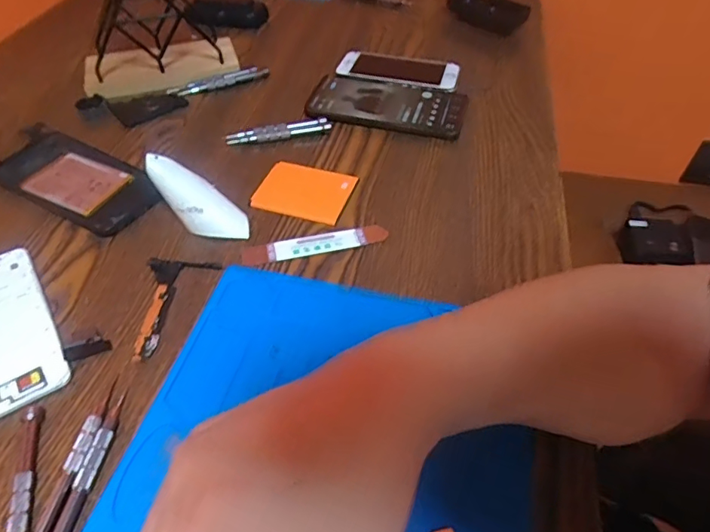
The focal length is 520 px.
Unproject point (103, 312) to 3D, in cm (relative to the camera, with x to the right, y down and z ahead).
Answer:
(-18.2, 3.4, 37.2)

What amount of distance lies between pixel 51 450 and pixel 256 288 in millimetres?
161

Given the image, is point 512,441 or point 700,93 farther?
point 700,93

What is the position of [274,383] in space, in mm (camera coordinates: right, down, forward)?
(-52, 77, 335)

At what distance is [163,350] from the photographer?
35.0 centimetres

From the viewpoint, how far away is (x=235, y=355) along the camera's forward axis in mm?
348

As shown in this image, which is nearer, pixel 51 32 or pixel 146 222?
pixel 146 222

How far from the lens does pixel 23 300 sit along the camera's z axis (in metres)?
0.38

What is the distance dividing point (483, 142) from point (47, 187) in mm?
408

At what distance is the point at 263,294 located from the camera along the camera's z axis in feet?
1.24

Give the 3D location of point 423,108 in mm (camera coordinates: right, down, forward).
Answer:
(72, -166, 543)

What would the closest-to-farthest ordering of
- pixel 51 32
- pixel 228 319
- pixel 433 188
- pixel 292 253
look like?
pixel 228 319
pixel 292 253
pixel 433 188
pixel 51 32

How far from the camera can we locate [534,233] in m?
0.43

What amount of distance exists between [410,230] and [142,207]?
23.2cm

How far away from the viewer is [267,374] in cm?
34.0

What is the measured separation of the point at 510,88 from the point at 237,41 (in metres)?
0.35

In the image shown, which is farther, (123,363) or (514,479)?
(123,363)

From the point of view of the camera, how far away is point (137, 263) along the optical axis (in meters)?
0.41

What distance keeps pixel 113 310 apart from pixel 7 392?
0.266ft

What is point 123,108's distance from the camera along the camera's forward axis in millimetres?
554

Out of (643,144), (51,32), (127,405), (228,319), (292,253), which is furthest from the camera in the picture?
(643,144)

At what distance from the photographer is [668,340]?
0.28m

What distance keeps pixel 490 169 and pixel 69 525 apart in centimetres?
41.9
